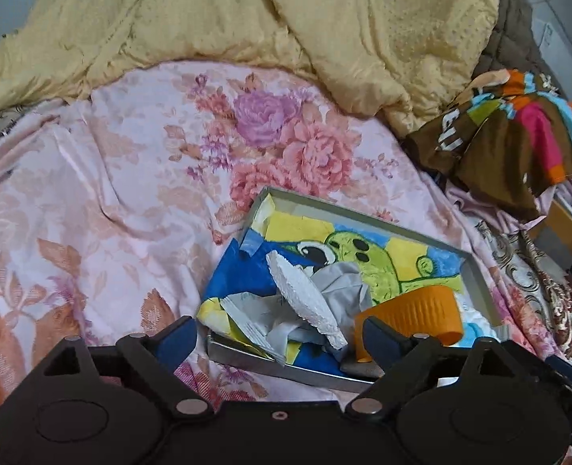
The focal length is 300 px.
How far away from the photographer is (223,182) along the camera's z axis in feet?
1.331

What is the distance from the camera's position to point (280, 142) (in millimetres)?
483

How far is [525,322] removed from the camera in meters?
0.339

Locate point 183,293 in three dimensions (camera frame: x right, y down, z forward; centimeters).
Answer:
(-8.8, 5.2, 24.2)

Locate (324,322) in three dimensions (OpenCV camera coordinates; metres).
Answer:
(0.030, 0.070, 0.225)

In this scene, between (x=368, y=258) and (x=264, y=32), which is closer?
(x=368, y=258)

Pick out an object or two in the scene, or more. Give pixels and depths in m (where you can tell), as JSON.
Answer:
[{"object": "pink floral sheet", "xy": [77, 194], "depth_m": 0.250}, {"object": "grey cloth", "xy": [341, 289], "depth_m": 0.301}, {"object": "shallow grey box", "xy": [354, 216], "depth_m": 0.421}, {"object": "orange ribbed band", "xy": [417, 309]}, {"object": "white textured cloth", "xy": [304, 292], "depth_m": 0.220}, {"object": "yellow quilt", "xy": [277, 34], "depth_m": 0.515}]

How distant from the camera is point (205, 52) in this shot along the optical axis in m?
0.463

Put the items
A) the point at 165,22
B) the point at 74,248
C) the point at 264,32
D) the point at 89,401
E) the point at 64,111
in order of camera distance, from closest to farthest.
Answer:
1. the point at 89,401
2. the point at 74,248
3. the point at 64,111
4. the point at 165,22
5. the point at 264,32

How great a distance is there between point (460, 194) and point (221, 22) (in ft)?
1.891

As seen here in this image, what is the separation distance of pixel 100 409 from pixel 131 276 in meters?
0.220

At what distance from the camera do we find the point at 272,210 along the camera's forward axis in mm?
406

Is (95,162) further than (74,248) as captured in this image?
Yes

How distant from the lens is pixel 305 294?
0.725 feet

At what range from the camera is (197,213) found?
1.045ft

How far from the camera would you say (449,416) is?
0.152 feet

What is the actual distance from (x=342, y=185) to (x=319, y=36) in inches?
13.94

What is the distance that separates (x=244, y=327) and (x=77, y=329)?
0.410 feet
